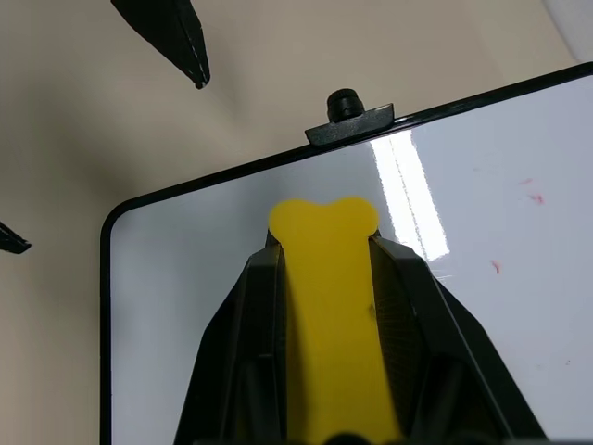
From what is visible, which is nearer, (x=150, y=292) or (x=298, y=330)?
(x=298, y=330)

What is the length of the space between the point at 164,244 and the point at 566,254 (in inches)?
5.48

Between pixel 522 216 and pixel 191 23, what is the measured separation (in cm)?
12.2

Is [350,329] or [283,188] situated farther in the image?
[283,188]

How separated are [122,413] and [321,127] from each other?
0.127 m

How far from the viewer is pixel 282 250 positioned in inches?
3.84

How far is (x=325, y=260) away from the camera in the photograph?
97 mm

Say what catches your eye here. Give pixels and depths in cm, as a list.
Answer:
- drawings (532, 197): 11.9 cm
- eraser (327, 306): 9.2 cm

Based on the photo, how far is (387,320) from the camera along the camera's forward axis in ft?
0.265

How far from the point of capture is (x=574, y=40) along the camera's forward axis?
0.144 meters

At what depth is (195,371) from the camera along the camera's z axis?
2.47 inches

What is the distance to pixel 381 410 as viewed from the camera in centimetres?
8.2

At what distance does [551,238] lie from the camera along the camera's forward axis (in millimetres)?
115

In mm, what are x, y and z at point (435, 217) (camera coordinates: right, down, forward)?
(49, -2, 125)

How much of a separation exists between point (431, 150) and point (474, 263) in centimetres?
4.2

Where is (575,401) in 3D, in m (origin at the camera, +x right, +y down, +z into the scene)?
(0.080, 0.051, 0.102)

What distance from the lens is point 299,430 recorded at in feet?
0.271
